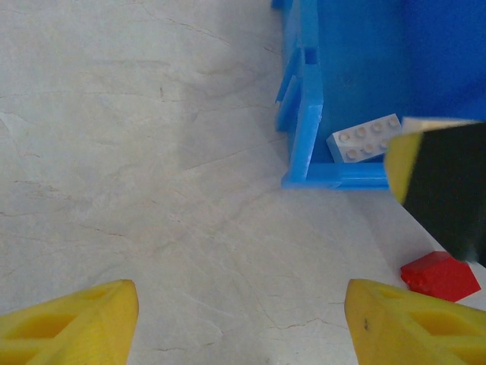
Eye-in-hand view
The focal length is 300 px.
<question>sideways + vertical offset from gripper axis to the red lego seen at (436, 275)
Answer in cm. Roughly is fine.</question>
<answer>Right by 16cm; down by 10cm</answer>
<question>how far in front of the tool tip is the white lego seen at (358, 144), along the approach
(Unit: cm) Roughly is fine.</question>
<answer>Approx. 18cm</answer>
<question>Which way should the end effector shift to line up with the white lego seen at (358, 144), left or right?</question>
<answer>Right</answer>
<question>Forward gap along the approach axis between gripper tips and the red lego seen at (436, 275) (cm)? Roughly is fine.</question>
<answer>Approx. 11cm</answer>
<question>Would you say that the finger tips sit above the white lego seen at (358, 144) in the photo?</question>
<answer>No</answer>
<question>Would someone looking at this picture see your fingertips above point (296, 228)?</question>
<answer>No</answer>
